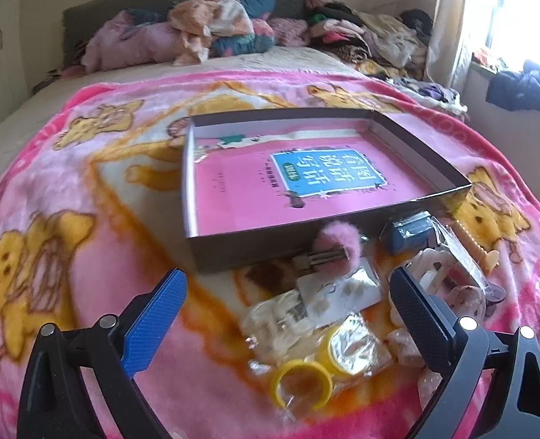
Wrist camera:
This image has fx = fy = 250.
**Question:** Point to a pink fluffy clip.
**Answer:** [337, 242]

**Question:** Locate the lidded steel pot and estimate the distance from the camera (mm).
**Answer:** I can't find the lidded steel pot in this picture.

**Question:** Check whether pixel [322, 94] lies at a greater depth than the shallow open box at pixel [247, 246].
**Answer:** Yes.

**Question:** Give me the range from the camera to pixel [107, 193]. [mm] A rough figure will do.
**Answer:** 243 millimetres.

